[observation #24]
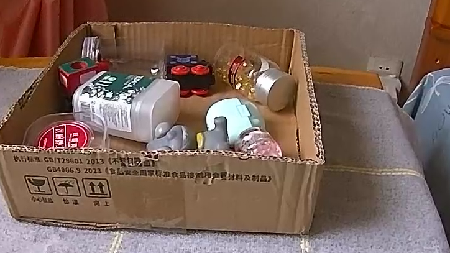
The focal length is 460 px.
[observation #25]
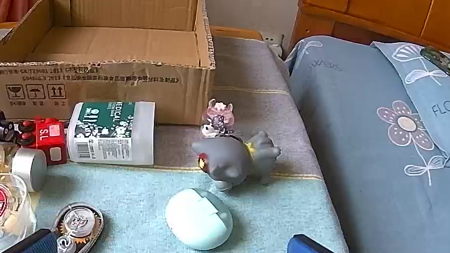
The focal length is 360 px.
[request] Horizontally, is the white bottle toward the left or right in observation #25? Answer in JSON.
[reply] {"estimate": "left"}
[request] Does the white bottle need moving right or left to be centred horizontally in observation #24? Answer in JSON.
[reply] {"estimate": "right"}
